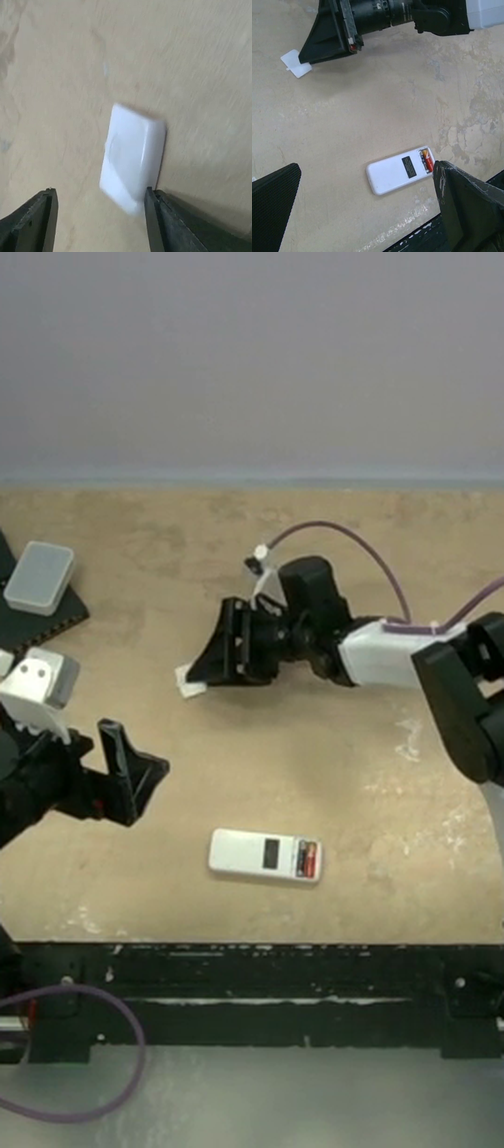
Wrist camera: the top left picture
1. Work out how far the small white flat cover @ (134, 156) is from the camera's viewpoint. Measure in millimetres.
The depth is 160 mm.
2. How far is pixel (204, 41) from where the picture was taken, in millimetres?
I'd estimate 133 mm.
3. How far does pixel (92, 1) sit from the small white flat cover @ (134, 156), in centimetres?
About 9.2 cm, straight-line.
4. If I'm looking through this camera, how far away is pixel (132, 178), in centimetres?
I'd estimate 16.2 cm.
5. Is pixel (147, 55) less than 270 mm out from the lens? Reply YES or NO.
YES
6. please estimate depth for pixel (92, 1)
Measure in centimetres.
I'd estimate 18.4 cm.
